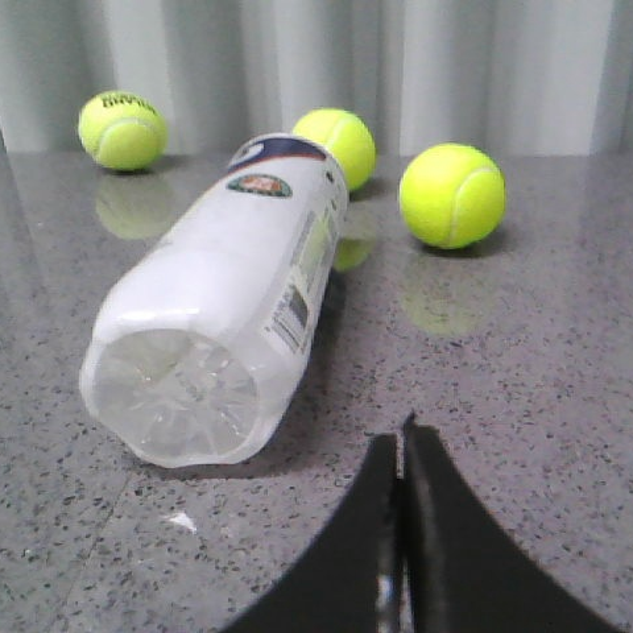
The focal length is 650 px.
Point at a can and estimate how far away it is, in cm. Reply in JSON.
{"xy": [232, 310], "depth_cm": 21.1}
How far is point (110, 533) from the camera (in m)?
0.210
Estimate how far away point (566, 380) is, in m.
0.289
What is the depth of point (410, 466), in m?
0.097
